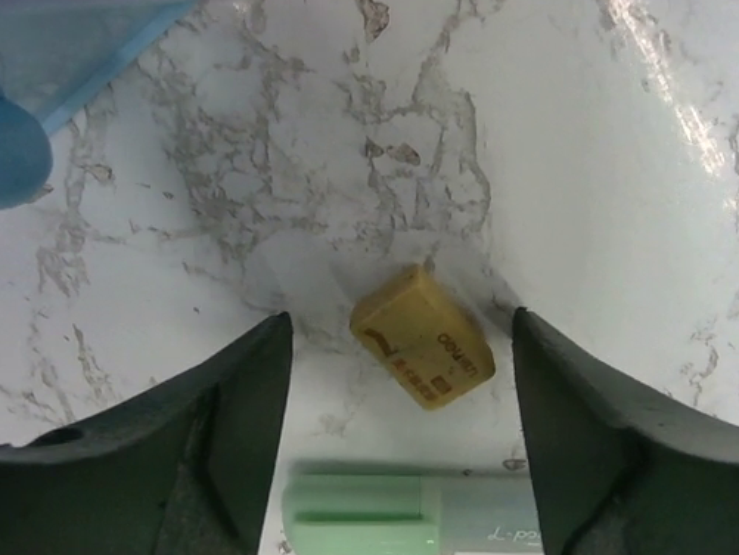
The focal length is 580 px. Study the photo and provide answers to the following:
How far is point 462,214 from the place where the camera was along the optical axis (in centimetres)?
13.8

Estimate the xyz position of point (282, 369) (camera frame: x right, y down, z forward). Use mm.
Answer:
(-21, 23, 146)

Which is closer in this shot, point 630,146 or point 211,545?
point 211,545

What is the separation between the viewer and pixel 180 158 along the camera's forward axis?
137mm

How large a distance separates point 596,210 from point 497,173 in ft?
0.085

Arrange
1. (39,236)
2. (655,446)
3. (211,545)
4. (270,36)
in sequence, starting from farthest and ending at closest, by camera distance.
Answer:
1. (39,236)
2. (270,36)
3. (211,545)
4. (655,446)

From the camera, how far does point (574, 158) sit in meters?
0.130

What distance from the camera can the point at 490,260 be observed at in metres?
0.143

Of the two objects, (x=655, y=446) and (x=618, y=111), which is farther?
(x=618, y=111)

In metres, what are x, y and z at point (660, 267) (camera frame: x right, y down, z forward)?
(0.073, -0.002, 0.140)

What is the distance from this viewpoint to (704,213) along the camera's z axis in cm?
13.3

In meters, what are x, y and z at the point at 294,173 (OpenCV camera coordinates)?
(-0.018, -0.025, 0.137)

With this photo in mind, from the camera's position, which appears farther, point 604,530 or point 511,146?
point 511,146

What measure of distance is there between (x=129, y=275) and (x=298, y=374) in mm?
51

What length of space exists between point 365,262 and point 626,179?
6.6 cm

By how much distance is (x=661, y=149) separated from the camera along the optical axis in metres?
0.127

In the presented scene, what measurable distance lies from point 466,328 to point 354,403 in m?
0.043

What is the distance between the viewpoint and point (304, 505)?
0.545 feet

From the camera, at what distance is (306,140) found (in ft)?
0.436

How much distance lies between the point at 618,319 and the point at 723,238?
32 millimetres

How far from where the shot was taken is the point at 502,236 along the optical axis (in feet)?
0.458

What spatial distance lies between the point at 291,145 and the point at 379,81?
25mm

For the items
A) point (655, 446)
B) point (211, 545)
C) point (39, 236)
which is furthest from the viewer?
point (39, 236)
